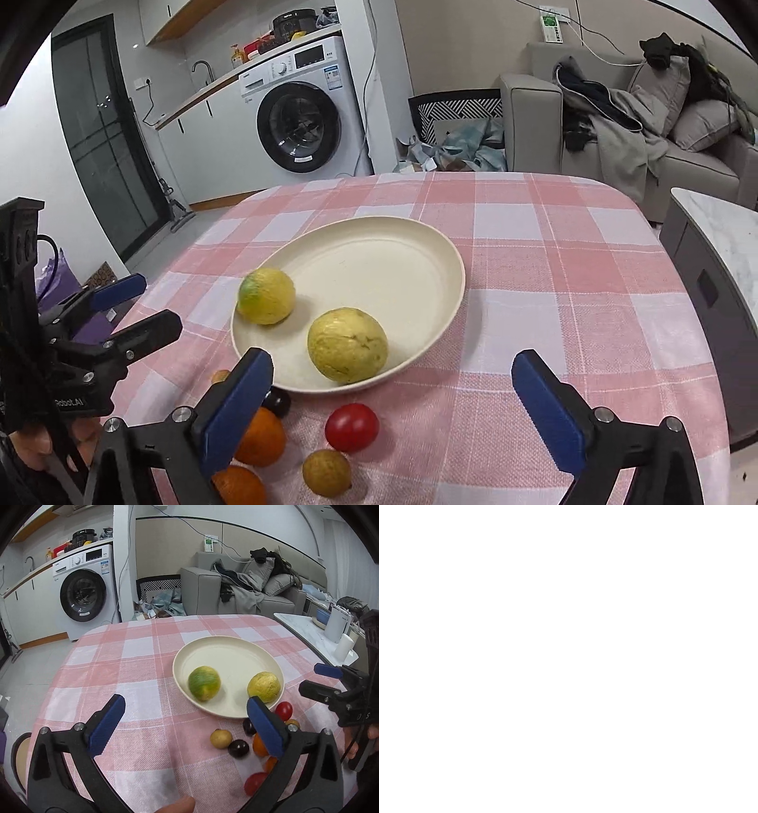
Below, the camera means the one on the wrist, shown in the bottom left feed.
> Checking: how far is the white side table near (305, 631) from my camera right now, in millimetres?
Roughly 644 millimetres.
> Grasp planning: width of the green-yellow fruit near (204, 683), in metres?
It's about 0.045 metres across.
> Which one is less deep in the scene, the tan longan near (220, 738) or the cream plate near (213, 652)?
It's the tan longan.
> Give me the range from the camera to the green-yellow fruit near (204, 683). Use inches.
About 7.1 inches.
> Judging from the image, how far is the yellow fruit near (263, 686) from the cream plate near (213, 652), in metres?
I'd say 0.139 metres.
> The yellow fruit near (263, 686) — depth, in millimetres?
I'd estimate 176 millimetres.
